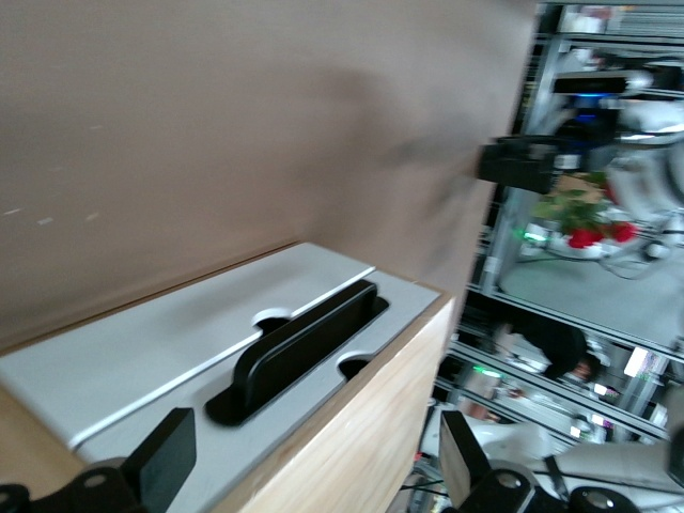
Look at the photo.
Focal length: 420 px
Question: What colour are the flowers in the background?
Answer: Red

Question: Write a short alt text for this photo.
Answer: Robot gripper near a wooden box with a black handle

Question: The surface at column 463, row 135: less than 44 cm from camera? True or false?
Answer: false

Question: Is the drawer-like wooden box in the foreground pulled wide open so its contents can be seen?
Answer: No, its top is covered by pale panels.

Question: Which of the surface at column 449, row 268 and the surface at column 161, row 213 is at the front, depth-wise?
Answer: the surface at column 161, row 213

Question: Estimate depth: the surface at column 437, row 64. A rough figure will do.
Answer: 72 cm

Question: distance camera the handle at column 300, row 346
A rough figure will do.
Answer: 29 cm

